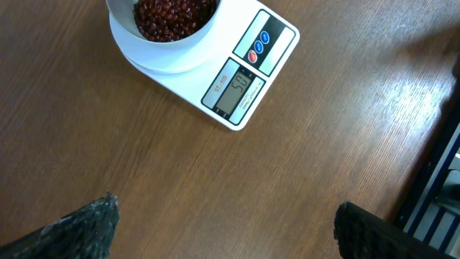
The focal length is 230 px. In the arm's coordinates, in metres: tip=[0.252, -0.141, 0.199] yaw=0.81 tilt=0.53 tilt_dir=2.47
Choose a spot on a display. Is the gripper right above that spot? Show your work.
Display: at (240, 83)
Going straight down, the gripper lands at: (237, 167)
Gap right in the image ≈ 0.003 m
Gap up in the image ≈ 0.105 m
Image right, in the arm's axes = (cos(yaw), sin(yaw)) = (cos(0.81), sin(0.81)) = (0.689, 0.724)
Image up, in the arm's axes = (-sin(yaw), cos(yaw)) = (-0.724, 0.689)
Move = gap right × image right + gap up × image up = 0.003 × (0.689, 0.724) + 0.105 × (-0.724, 0.689) = (-0.074, 0.075) m
New position = tip + move = (0.252, -0.141) + (-0.074, 0.075) = (0.178, -0.066) m
Distance to move = √((-0.074)² + 0.075²) = 0.105 m
Lined up (within 0.02 m)? 0.105 ≥ 0.02, so no
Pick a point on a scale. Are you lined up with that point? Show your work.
Scale: at (219, 72)
Going straight down, the gripper lands at: (237, 167)
Gap right in the image ≈ -0.023 m
Gap up in the image ≈ 0.118 m
Image right, in the arm's axes = (cos(yaw), sin(yaw)) = (cos(0.81), sin(0.81)) = (0.689, 0.724)
Image up, in the arm's axes = (-sin(yaw), cos(yaw)) = (-0.724, 0.689)
Move = gap right × image right + gap up × image up = -0.023 × (0.689, 0.724) + 0.118 × (-0.724, 0.689) = (-0.101, 0.065) m
New position = tip + move = (0.252, -0.141) + (-0.101, 0.065) = (0.151, -0.076) m
Distance to move = √((-0.101)² + 0.065²) = 0.120 m
Lined up (within 0.02 m)? 0.120 ≥ 0.02, so no
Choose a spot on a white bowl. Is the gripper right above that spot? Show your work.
White bowl: at (125, 10)
Going straight down, the gripper lands at: (237, 167)
Gap right in the image ≈ -0.126 m
Gap up in the image ≈ 0.179 m
Image right, in the arm's axes = (cos(yaw), sin(yaw)) = (cos(0.81), sin(0.81)) = (0.689, 0.724)
Image up, in the arm's axes = (-sin(yaw), cos(yaw)) = (-0.724, 0.689)
Move = gap right × image right + gap up × image up = -0.126 × (0.689, 0.724) + 0.179 × (-0.724, 0.689) = (-0.216, 0.032) m
New position = tip + move = (0.252, -0.141) + (-0.216, 0.032) = (0.036, -0.109) m
Distance to move = √((-0.216)² + 0.032²) = 0.218 m
Lined up (within 0.02 m)? 0.218 ≥ 0.02, so no
